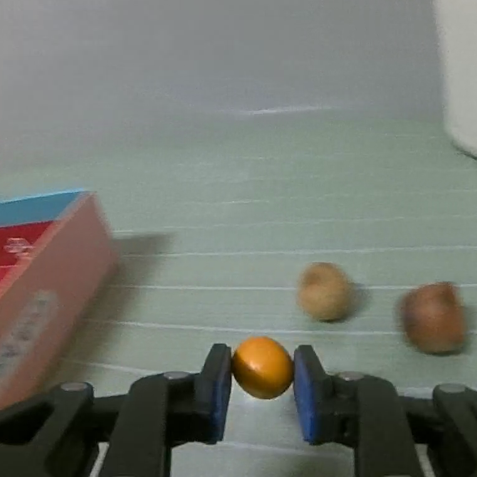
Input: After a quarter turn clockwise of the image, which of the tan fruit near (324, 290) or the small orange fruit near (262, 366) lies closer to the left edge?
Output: the small orange fruit
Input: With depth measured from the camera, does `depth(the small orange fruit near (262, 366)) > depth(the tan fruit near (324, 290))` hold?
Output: no
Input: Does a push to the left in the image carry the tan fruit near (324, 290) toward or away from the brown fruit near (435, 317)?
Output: away from
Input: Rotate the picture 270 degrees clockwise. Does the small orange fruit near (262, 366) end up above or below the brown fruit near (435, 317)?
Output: below
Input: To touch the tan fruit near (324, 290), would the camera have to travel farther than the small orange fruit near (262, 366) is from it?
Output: yes
